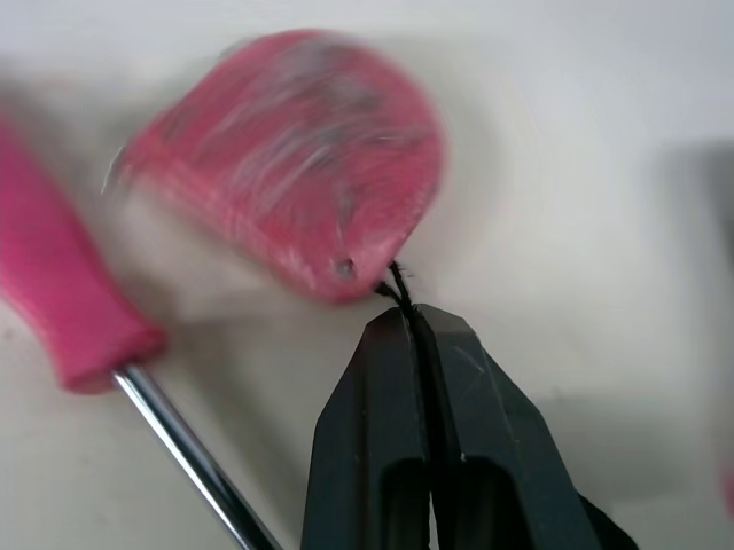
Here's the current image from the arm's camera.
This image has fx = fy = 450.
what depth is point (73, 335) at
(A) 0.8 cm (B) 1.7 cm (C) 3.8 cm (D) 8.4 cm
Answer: D
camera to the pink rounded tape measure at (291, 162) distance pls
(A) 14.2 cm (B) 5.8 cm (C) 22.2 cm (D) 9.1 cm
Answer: D
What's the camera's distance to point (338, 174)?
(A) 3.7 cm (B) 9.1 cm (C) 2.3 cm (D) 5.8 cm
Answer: B
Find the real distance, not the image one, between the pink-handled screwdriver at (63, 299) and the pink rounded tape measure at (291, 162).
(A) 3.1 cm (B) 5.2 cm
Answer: B
